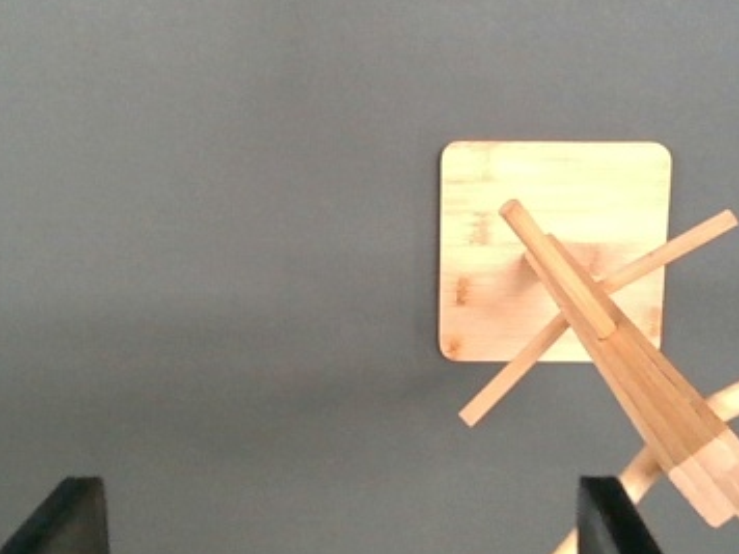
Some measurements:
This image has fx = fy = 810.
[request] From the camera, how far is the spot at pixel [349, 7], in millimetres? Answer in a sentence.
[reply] The spot at pixel [349, 7] has a depth from the camera of 553 millimetres.
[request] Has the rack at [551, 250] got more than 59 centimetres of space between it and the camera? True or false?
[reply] false
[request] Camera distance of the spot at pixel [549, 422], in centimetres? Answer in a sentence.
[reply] The range from the camera to the spot at pixel [549, 422] is 61.4 centimetres.
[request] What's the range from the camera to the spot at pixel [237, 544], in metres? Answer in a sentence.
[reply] In camera coordinates, the spot at pixel [237, 544] has a depth of 0.648 metres.
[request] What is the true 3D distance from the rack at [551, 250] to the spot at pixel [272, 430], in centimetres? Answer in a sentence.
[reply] The distance from the rack at [551, 250] to the spot at pixel [272, 430] is 35.3 centimetres.
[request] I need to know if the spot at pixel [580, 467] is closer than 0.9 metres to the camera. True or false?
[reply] true
